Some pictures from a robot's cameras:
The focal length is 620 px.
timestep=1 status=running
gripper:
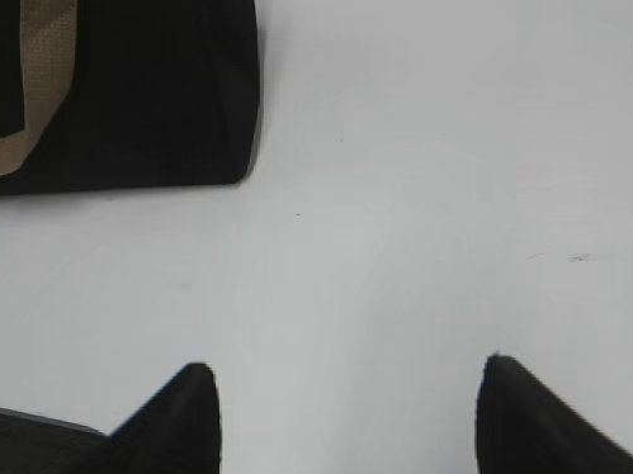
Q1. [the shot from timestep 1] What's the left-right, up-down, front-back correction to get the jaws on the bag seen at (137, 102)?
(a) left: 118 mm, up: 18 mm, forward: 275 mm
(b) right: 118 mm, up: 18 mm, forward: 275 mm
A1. a

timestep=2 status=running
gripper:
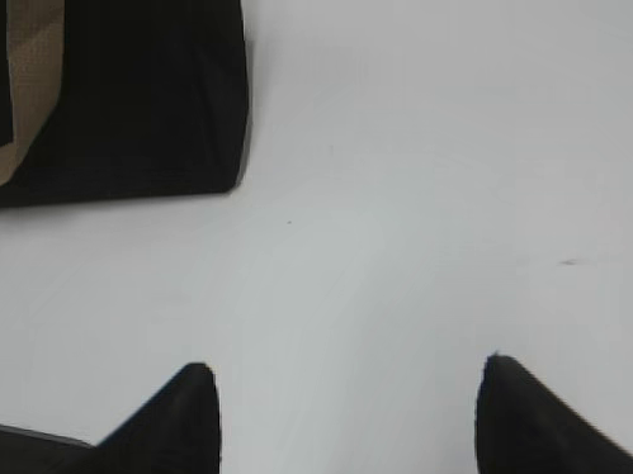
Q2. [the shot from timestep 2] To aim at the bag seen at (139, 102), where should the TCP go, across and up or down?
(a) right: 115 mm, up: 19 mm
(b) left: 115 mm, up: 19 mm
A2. b

